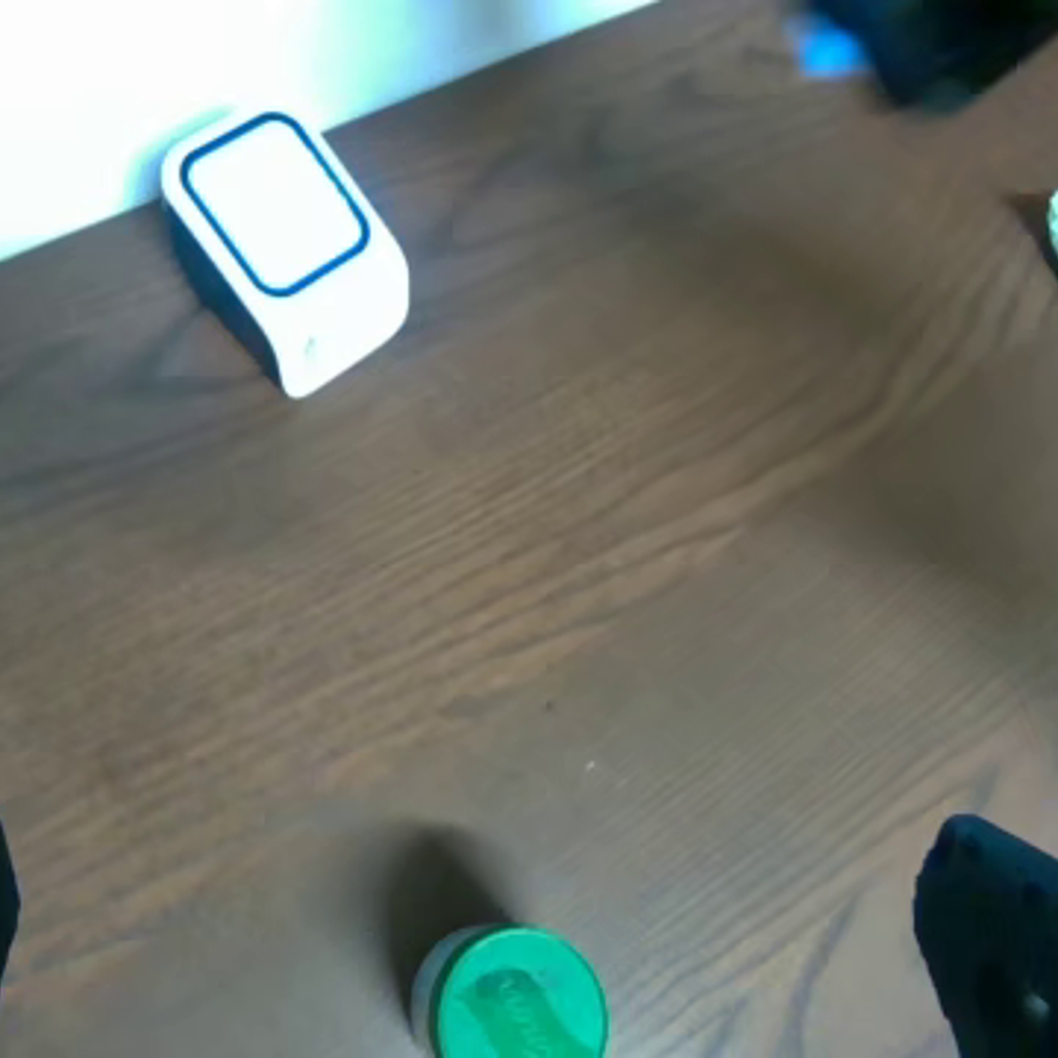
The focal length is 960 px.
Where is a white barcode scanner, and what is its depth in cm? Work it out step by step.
Pixel: (286, 245)
Opposite edges: (202, 131), (359, 357)
Span in the image = sqrt((359 - 202)^2 + (357 - 131)^2) = 275 px
Physical span ≈ 13.7 cm
Distance = focal length * physical span / span in the image = 960 * 13.7 / 275 = 47.8 cm
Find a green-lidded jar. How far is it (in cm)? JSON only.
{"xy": [506, 988], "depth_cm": 35.7}
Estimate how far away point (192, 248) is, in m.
0.485
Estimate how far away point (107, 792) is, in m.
0.437
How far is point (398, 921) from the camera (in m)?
0.437
